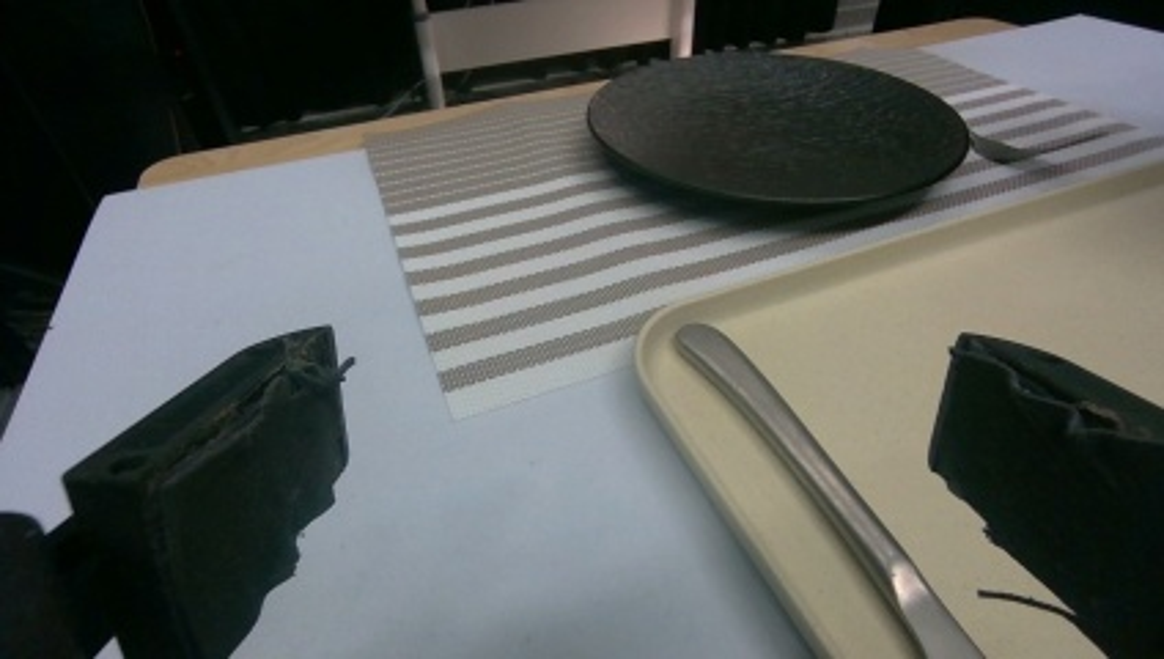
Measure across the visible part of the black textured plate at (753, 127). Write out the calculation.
True size ≈ 20.2 cm
Edge pixels: (588, 110), (968, 148)
Apparent size = sqrt((968 - 588)^2 + (148 - 110)^2) = 382 px
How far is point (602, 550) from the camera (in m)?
0.17
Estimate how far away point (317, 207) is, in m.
0.32
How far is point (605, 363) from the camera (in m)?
0.23
